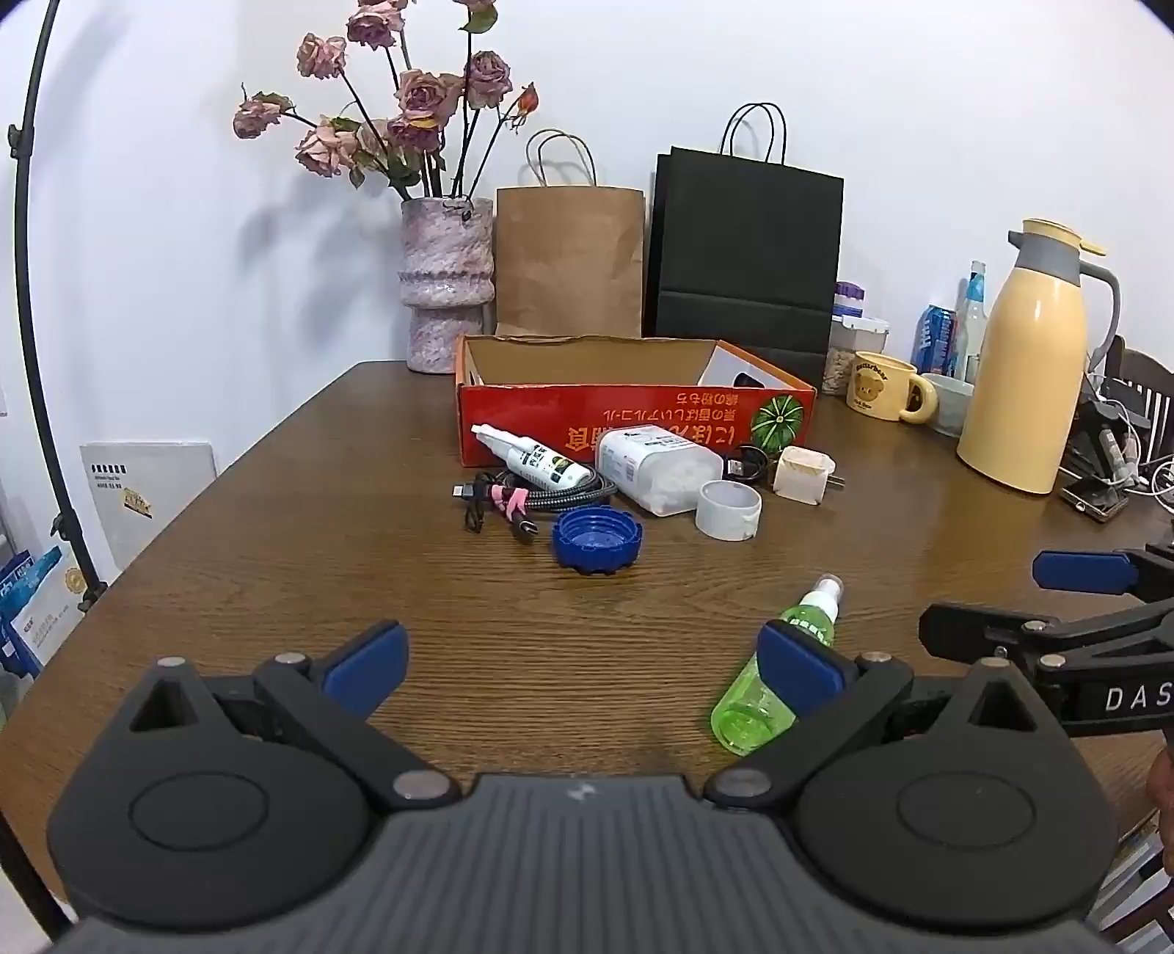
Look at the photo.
How much is the width of the blue screw lid at (593, 538) (mm)? Leave out the unit.
Answer: 53
What is the depth value of the black paper bag at (743, 236) (mm)? Leave out the unit.
Answer: 648
What's the range from the camera to the red cardboard box (mm)? Leave out the unit.
Answer: 432
Which of these is closer to the viewer: the blue screw lid at (593, 538) or the brown paper bag at (569, 253)?
Answer: blue screw lid
